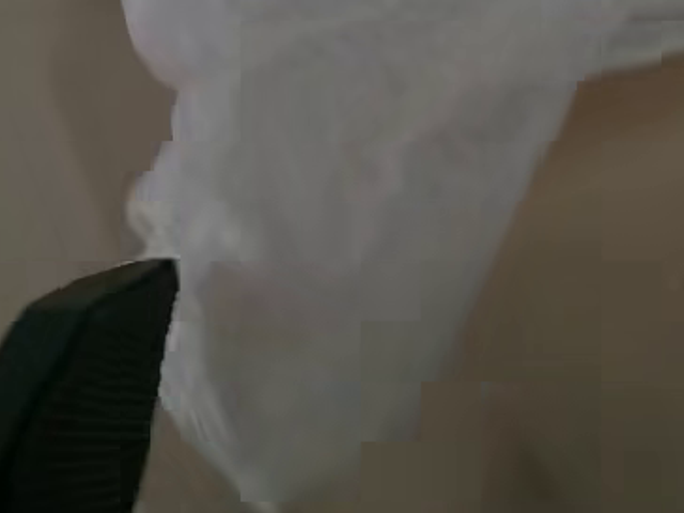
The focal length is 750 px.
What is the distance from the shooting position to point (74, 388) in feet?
0.23

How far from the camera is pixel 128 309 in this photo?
3.29 inches

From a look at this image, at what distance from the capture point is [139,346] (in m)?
0.09

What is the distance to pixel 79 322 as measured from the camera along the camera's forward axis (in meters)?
0.07

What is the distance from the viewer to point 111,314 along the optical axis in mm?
79

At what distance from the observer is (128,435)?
0.277 feet

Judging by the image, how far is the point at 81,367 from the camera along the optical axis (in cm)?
7.0

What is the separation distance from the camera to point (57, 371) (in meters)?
0.07
